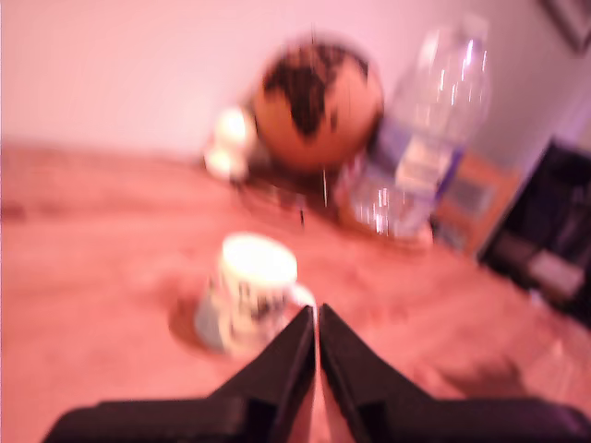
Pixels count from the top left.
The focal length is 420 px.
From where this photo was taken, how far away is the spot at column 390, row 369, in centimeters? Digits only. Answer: 9.0
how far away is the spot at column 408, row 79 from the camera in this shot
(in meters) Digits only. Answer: 0.694
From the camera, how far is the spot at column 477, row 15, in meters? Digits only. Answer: 1.151
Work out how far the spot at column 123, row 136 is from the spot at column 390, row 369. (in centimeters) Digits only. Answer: 76.9
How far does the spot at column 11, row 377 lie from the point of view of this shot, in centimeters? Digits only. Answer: 28.3
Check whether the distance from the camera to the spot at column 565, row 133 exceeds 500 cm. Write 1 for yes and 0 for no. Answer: 0
